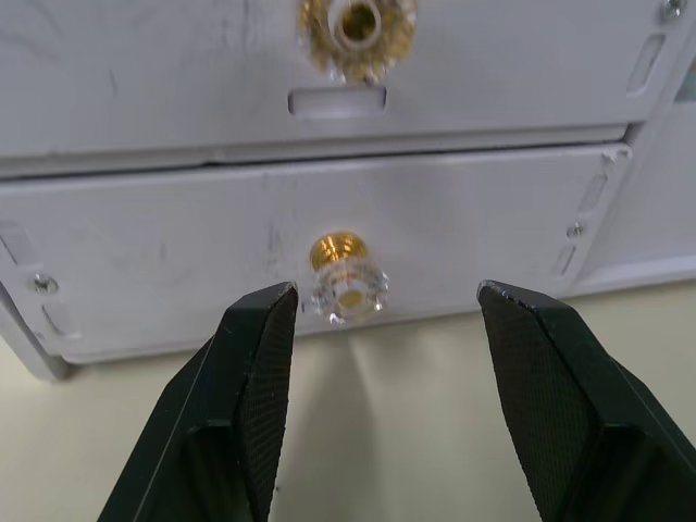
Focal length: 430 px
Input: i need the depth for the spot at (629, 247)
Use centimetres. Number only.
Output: 13.7
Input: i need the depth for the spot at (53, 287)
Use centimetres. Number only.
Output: 9.9
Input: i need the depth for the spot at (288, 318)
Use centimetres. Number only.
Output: 8.7
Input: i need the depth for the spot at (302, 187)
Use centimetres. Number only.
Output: 9.6
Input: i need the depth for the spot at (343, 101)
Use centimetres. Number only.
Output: 8.4
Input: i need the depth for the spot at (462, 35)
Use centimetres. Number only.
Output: 8.3
